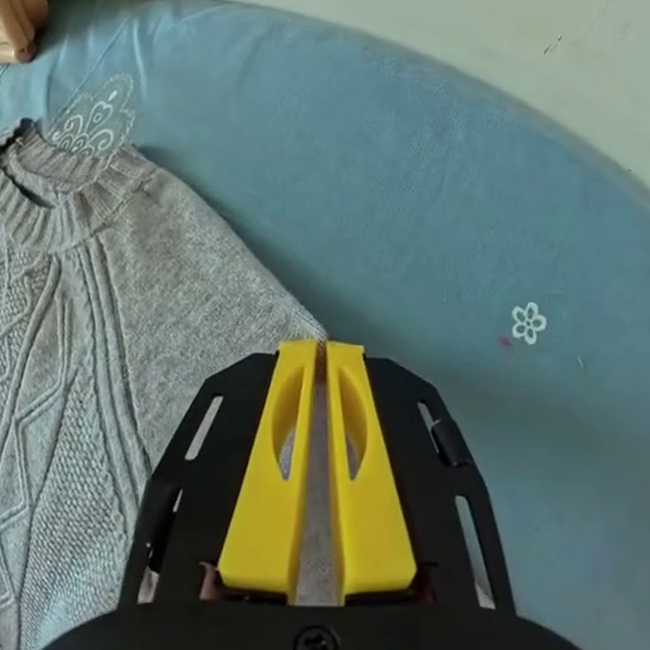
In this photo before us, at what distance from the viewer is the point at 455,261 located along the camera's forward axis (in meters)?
0.21

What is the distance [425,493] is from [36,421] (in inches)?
11.10

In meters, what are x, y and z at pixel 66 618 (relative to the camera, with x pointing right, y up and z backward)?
(-0.203, -0.224, -0.196)

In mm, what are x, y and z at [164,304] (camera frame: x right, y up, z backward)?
(-97, 14, -218)

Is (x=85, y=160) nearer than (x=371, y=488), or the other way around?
(x=371, y=488)

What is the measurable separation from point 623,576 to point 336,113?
371mm

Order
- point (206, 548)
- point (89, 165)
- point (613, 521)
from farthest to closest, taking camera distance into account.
point (89, 165), point (613, 521), point (206, 548)

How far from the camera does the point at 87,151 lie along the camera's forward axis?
27.1 cm

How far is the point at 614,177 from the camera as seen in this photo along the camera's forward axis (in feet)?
0.66

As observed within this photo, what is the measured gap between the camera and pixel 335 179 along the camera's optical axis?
0.762 feet

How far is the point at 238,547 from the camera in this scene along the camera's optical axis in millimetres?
60

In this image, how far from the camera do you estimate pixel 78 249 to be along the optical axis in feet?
0.80

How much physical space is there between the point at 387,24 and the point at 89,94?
0.28 meters

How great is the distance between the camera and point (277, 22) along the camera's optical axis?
0.27 m

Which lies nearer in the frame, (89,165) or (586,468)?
(586,468)

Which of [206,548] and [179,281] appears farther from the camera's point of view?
[179,281]

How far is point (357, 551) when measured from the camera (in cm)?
6.0

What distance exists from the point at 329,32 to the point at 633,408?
1.136 ft

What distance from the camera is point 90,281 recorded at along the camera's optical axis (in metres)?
0.24

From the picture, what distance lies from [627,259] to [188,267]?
278 mm

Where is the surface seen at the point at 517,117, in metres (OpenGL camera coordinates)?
(0.131, 0.143, -0.220)

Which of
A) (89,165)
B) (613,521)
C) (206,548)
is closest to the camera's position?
(206,548)

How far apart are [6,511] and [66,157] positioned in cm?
30.8
